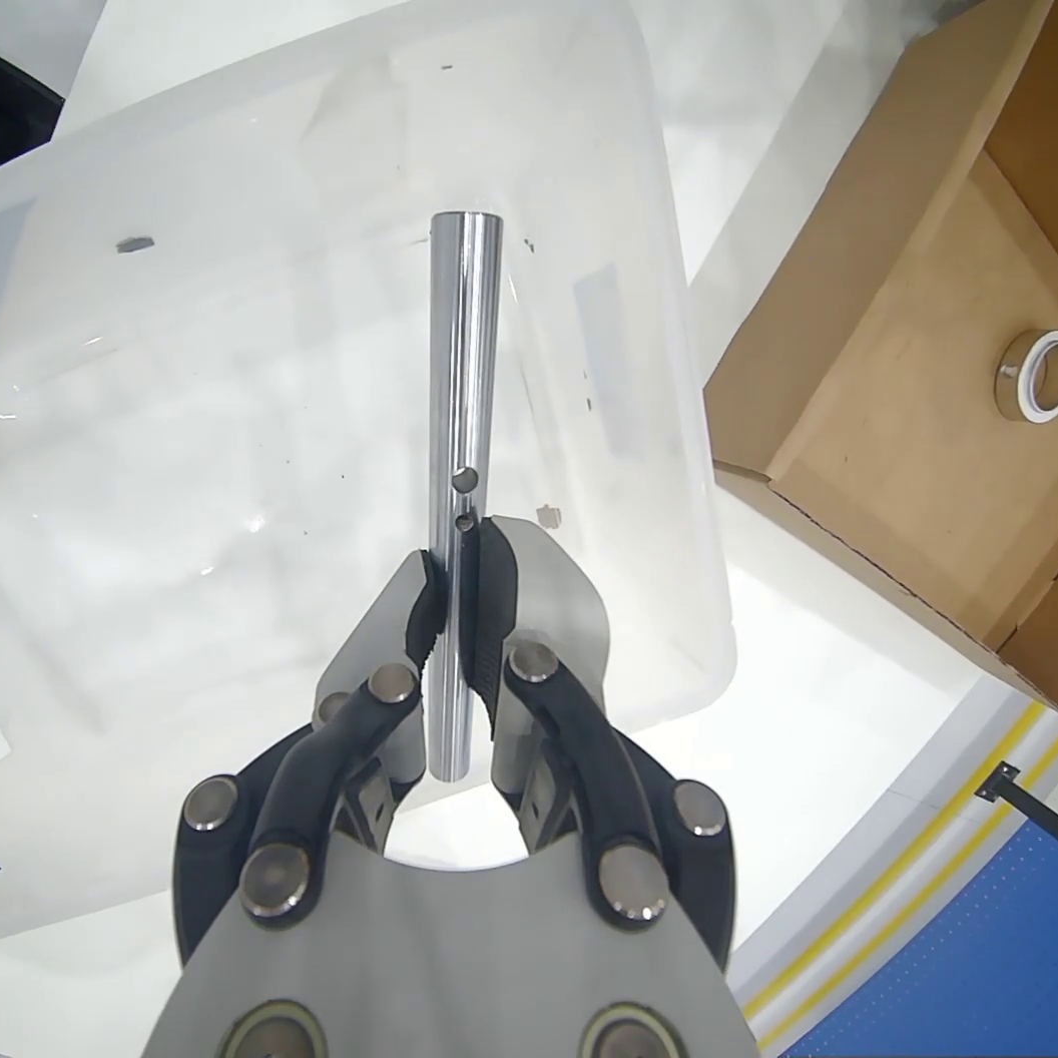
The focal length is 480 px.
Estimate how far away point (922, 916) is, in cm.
145.7
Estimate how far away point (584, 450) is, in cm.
23.5
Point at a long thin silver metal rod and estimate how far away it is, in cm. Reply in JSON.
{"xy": [463, 240], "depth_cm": 9.7}
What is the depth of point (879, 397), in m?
0.250
